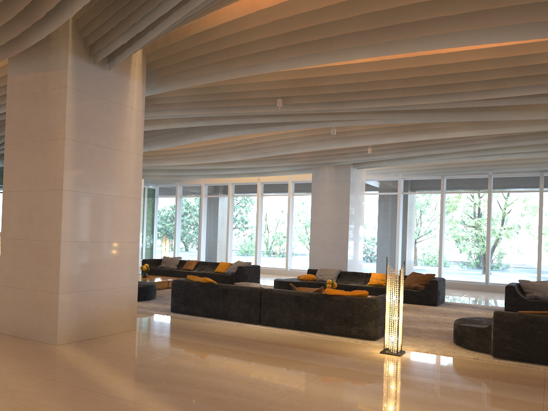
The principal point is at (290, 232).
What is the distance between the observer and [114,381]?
14.5ft

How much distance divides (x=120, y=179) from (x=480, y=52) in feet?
16.8

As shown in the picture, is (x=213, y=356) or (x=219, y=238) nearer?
(x=213, y=356)

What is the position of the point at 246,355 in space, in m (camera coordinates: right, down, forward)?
(-0.51, 1.43, 5.54)

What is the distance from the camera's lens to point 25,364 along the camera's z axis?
15.9 feet

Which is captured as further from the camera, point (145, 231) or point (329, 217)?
point (145, 231)

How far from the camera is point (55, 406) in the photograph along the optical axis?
373 centimetres

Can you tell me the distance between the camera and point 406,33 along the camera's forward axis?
5.11 m

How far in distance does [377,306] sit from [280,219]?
11.7 metres

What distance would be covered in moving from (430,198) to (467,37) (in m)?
10.6

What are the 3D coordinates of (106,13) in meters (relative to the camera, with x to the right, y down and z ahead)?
(-2.06, -2.45, 5.30)

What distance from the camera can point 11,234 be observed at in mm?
6210

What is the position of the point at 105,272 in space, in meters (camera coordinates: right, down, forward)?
(-2.46, 0.53, 6.31)

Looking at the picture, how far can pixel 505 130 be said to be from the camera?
8.94 metres

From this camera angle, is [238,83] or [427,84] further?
[238,83]

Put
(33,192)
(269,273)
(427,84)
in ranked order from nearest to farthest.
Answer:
(33,192)
(427,84)
(269,273)

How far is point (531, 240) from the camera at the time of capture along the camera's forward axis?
13865 millimetres

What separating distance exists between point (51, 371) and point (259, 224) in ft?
45.2

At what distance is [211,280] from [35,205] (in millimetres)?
2983

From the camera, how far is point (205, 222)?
19.7 m

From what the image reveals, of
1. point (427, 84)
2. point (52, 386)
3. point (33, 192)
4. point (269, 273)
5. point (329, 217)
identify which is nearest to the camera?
point (52, 386)

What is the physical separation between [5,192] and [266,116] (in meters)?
4.42

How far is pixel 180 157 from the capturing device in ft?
46.7
